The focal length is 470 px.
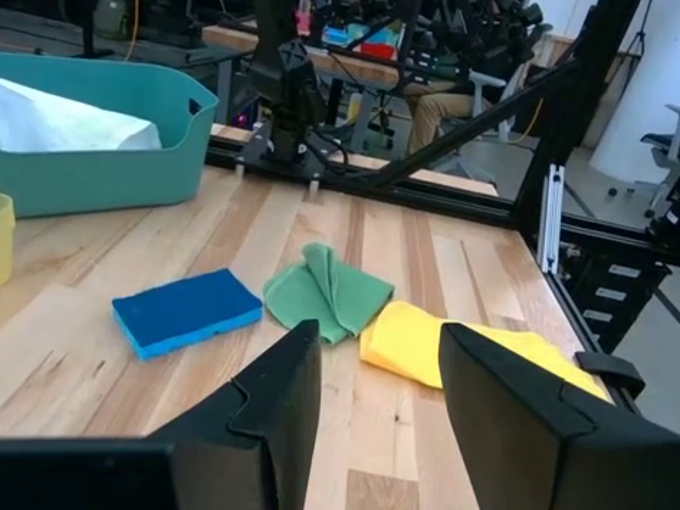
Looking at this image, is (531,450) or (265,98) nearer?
(531,450)

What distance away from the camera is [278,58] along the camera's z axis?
58.6 cm

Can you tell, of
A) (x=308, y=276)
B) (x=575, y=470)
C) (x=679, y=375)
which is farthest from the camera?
(x=679, y=375)

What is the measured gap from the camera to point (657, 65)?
12.581 ft

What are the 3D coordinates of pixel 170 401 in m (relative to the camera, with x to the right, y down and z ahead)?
(-0.122, 0.106, 0.334)

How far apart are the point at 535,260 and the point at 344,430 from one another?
1.430 ft

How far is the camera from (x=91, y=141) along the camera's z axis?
1.756ft

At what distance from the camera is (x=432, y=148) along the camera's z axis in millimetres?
700

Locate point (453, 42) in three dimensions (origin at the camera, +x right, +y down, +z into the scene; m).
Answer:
(0.481, -0.900, 1.976)

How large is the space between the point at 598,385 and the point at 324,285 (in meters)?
0.28

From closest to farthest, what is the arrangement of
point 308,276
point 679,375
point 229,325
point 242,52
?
1. point 229,325
2. point 308,276
3. point 242,52
4. point 679,375

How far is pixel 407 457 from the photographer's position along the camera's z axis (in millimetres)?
333

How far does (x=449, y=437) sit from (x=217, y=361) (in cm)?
19.2

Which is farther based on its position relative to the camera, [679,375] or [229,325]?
[679,375]

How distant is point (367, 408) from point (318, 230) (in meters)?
0.29

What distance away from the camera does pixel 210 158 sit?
72.0 cm

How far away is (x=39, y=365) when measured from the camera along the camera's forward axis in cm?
33.8

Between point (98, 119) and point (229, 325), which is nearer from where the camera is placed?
point (229, 325)

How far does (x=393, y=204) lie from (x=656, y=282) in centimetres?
44.9

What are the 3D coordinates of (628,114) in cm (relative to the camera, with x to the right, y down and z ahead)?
(262.5, -127.9, 420.0)

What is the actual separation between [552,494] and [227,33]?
6.914 ft

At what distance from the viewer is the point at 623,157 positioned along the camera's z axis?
14.308ft

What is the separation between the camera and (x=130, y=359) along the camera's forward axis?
35.9 centimetres
